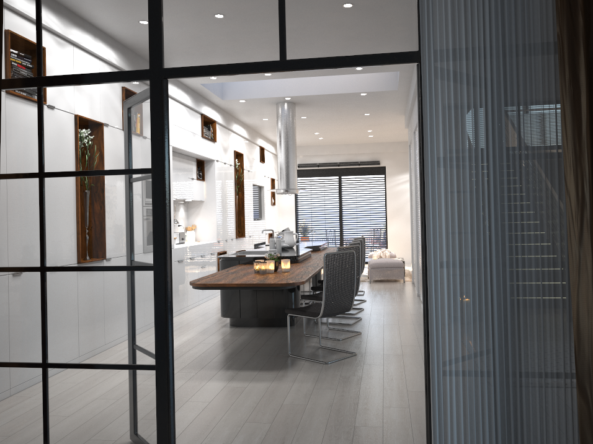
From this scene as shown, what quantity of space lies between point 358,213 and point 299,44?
41.9 ft

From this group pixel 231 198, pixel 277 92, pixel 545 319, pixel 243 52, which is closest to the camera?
pixel 545 319

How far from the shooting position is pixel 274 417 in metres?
3.75

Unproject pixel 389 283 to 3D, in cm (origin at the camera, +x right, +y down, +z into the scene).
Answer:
(183, 121, 1077)

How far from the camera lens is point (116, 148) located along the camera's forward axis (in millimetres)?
2932

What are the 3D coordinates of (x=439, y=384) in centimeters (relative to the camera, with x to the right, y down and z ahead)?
(63, 72, 244)

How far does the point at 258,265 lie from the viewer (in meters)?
5.52

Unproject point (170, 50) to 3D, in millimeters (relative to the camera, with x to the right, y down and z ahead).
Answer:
(-661, -904, 2878)

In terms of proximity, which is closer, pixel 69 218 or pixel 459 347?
pixel 459 347

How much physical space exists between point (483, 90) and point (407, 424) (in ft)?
7.28

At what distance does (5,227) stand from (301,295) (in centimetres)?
424

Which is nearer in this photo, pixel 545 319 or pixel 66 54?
pixel 545 319

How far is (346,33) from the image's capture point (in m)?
2.73

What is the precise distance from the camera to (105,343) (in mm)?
2955

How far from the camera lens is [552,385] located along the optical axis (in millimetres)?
2353

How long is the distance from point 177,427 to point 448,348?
202 cm

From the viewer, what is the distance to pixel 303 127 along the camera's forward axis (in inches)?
479

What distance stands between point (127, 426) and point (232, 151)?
8.27 metres

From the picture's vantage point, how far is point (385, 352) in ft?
17.8

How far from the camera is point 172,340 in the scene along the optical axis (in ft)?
9.47

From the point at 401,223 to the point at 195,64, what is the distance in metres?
12.7

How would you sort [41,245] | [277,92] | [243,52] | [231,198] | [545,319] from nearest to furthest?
[545,319], [243,52], [41,245], [277,92], [231,198]

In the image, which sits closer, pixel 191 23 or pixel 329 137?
pixel 191 23
